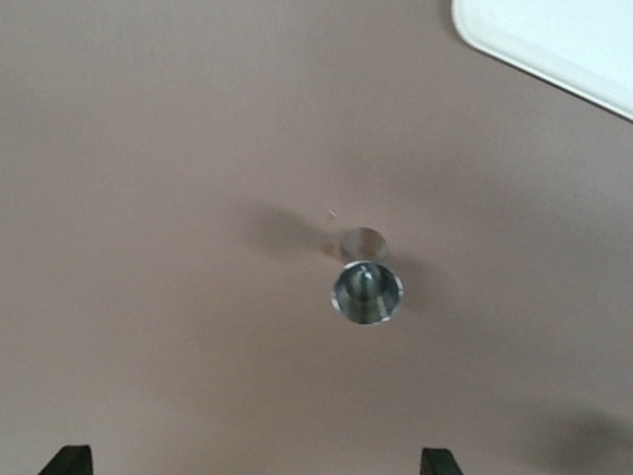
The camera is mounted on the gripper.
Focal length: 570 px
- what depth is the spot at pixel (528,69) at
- 461 millimetres.
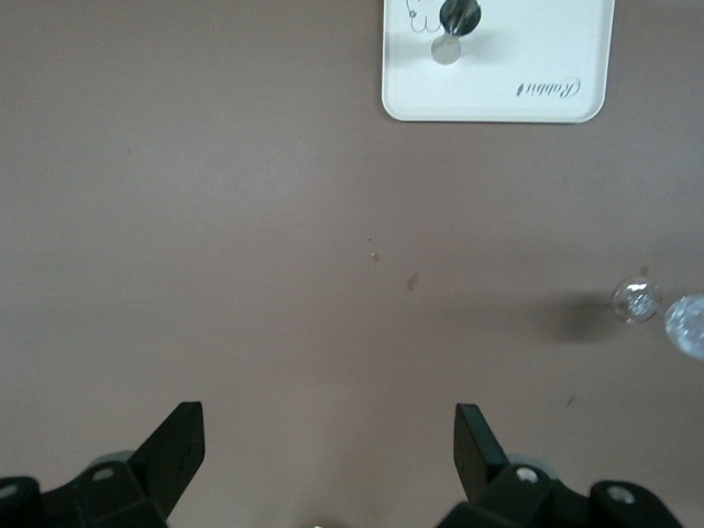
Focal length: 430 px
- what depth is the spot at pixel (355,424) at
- 690 millimetres.
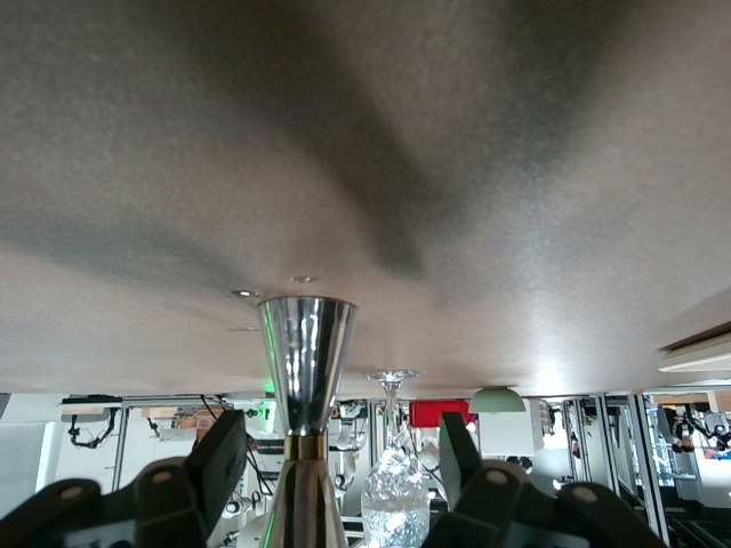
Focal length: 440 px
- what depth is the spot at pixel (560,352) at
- 349 millimetres.
